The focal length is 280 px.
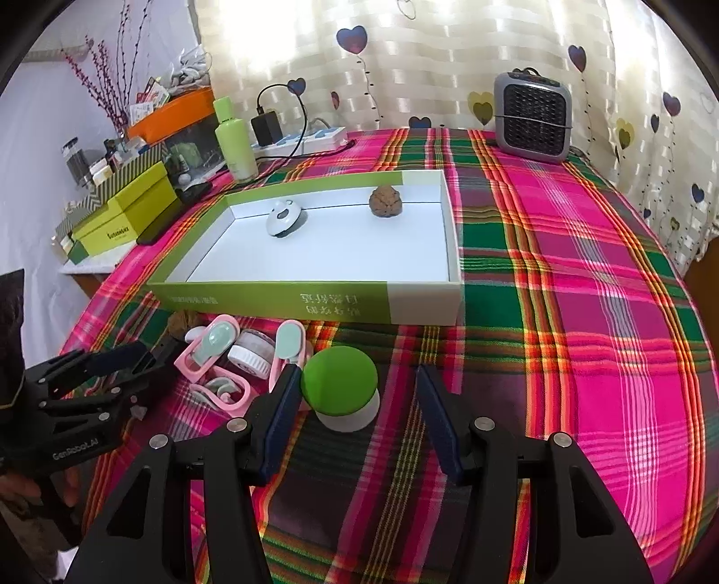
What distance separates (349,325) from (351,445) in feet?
0.24

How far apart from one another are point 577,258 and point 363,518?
9.08 inches

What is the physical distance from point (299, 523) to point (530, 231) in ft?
0.86

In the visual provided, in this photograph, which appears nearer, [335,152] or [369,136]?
[335,152]

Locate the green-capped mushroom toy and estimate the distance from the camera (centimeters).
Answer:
[343, 389], 10.9 centimeters

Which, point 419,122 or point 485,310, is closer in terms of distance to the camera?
point 485,310

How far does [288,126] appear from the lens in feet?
1.82

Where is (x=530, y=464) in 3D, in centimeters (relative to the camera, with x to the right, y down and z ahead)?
(5.1, 4.8, 5.9)

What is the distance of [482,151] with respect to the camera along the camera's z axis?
0.34 m

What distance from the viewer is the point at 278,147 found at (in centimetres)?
43.5

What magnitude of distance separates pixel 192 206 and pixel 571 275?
1.666 feet

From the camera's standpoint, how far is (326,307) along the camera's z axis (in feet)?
0.54

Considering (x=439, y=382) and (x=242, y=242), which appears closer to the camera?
(x=439, y=382)

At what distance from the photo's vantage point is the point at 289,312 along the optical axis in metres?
0.17

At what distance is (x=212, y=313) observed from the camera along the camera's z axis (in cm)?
19.5

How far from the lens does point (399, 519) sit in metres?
0.09

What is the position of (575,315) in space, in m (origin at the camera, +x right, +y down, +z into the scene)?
(0.141, 0.009, 0.138)

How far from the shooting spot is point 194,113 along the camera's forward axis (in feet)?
1.43
